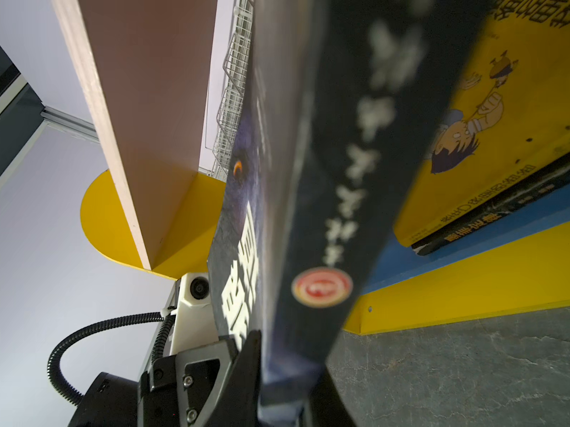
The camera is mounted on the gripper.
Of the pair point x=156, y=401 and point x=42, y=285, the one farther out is point x=42, y=285.
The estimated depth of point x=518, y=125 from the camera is 5.8 inches.
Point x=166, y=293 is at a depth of 27.9 inches.
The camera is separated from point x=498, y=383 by 10.2 inches.
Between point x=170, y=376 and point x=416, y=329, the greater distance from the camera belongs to point x=416, y=329.
